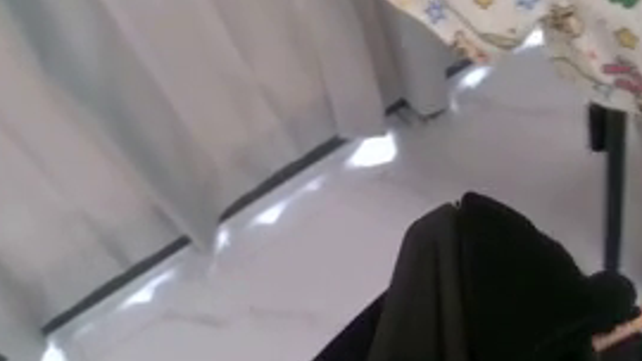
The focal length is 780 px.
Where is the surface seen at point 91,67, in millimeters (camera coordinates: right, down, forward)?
(-362, -177, 1297)

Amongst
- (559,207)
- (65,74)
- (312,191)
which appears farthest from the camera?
(312,191)

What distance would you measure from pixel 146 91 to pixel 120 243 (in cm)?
35.9

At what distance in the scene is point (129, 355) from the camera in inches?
60.15

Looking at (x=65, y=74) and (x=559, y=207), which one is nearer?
(x=65, y=74)

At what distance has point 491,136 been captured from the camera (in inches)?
64.19

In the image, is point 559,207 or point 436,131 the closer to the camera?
point 559,207

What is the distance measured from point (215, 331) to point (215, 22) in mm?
580

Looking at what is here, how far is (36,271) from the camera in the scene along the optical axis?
1.518 m

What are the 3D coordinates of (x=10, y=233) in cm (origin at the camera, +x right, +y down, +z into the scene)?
(-54.7, 9.9, 142.6)

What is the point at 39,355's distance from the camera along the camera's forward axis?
155.3cm

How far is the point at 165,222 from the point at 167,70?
13.77 inches

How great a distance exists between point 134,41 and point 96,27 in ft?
0.240

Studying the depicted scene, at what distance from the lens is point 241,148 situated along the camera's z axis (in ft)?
5.227

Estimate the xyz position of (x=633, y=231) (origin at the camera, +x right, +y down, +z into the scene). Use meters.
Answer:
(0.578, 0.094, 1.376)

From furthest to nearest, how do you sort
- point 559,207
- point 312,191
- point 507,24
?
point 312,191 > point 559,207 > point 507,24

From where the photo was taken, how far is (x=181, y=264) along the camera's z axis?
163.2 cm

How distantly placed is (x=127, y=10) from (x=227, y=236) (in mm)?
544

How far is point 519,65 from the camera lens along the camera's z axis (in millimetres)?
1730

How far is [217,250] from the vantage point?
1.632 m

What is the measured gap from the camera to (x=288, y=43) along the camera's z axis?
148.0 cm

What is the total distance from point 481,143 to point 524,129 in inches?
3.75

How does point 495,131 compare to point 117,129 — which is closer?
point 117,129
